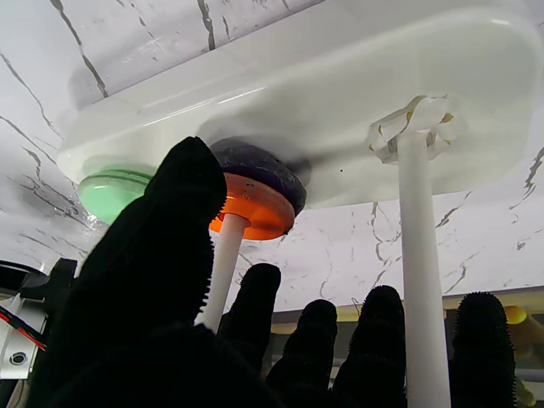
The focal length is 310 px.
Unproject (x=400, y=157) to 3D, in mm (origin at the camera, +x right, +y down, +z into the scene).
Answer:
(43, -15, 101)

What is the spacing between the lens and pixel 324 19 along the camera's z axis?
97mm

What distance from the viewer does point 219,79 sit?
0.370 ft

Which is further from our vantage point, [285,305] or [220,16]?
[285,305]

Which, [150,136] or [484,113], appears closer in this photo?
[484,113]

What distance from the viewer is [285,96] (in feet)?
0.338

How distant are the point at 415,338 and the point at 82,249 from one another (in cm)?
47.3

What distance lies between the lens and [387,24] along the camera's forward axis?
8.2cm

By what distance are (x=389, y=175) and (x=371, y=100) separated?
4.2cm

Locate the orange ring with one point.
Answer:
(257, 210)

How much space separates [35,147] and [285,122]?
201mm

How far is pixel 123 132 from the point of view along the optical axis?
13.3cm

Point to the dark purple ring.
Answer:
[260,166]

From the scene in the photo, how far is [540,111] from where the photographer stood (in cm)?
12.8

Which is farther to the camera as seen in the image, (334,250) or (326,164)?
(334,250)

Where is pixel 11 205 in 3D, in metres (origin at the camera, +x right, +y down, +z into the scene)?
(-0.271, 0.003, 0.339)

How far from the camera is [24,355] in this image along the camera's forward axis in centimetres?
28.9

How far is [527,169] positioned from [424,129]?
0.109 metres

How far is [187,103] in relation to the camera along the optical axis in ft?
0.382
